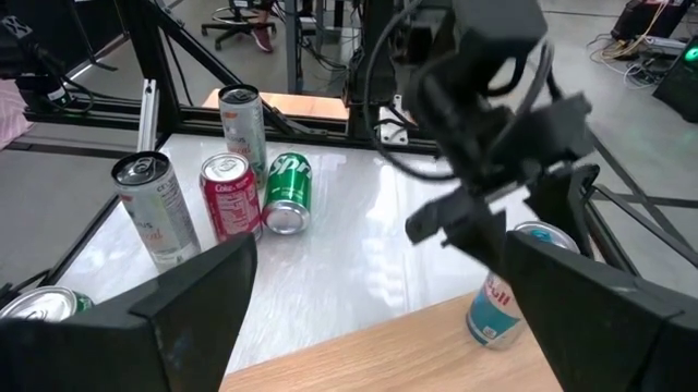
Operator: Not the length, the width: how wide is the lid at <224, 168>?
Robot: 2.1in
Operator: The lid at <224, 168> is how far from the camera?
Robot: 16.7in
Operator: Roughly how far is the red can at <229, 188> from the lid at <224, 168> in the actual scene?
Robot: 1.2in
